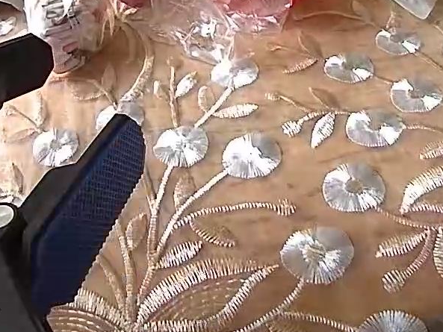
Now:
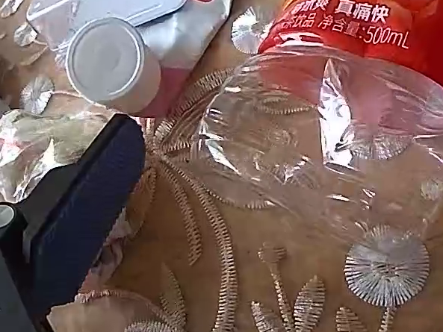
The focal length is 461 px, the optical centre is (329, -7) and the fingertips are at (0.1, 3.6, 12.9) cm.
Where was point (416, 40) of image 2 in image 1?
out of view
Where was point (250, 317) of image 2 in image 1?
[151, 88]
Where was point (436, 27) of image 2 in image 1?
out of view
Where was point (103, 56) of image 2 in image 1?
out of view
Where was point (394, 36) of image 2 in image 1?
out of view
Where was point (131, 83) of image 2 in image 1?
out of view
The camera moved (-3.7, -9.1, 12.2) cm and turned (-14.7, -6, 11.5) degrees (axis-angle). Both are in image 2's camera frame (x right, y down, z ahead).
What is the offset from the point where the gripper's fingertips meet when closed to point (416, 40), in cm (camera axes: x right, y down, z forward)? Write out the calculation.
Same point in image 1: out of view, so can't triangulate
Estimated depth ≈ 11.8 cm
Right of the camera = (x − centre x) × depth / focal length = (416 − 329) × 11.8 / 461 = 2.2 cm
Down from the camera = (y − centre y) × depth / focal length = (40 − (-7)) × 11.8 / 461 = 1.2 cm
From the fingertips = (right, down, depth) − fingertips = (2.2, 1.2, 11.8) − (0.1, 3.6, 12.9) = (2.1, -2.4, -1.1) cm
Is that point where the fingertips would close? no
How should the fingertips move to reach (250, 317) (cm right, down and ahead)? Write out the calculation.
Same point in image 1: (151, 88)
Lens distortion: too large to triangulate
Estimated depth ≈ 10.9 cm
Right of the camera ≈ -2.3 cm
Down from the camera ≈ 9.5 cm
From the fingertips = (right, down, depth) − fingertips = (-2.3, 9.5, 10.9) − (0.1, 3.6, 12.9) = (-2.4, 5.9, -2.0) cm
Is that point where the fingertips would close? no
